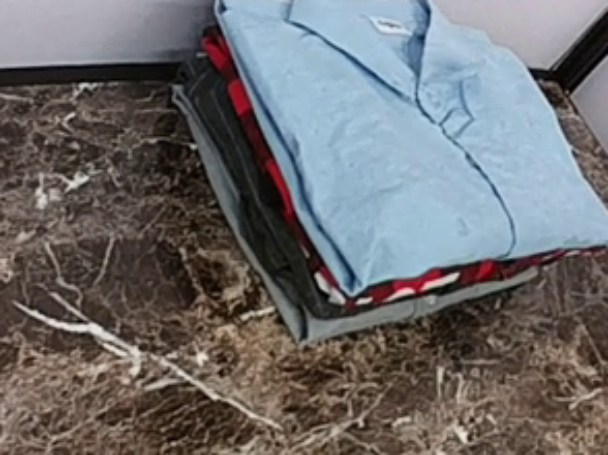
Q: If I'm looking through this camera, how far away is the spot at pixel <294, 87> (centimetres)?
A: 41.4 centimetres.
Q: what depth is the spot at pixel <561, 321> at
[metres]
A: 0.565 metres.
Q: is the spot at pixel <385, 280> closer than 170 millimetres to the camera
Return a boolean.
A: False
